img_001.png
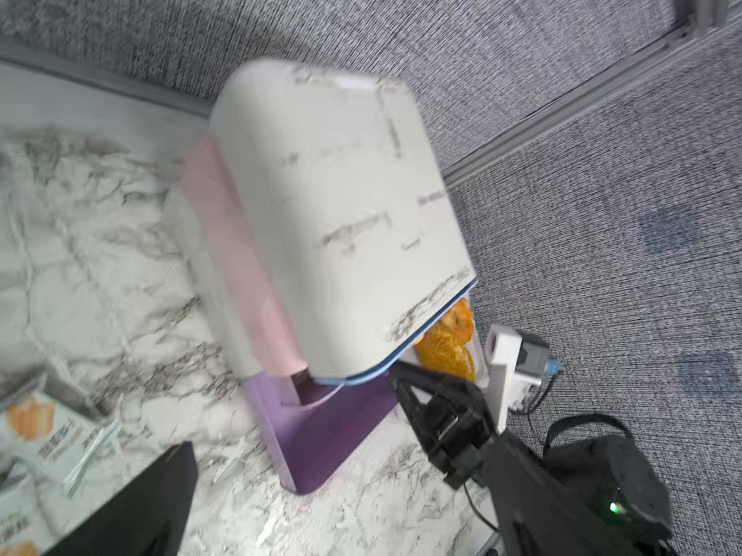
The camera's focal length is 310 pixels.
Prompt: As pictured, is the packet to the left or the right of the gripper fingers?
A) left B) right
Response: A

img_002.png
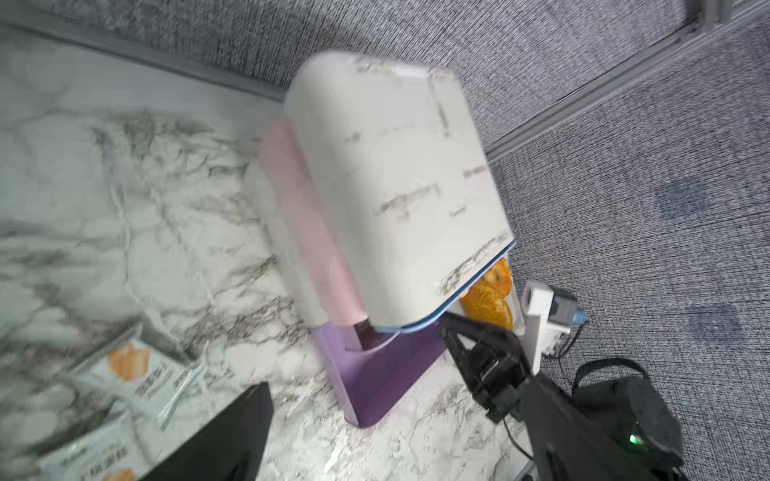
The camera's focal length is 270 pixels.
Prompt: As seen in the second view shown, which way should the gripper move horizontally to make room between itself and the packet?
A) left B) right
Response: B

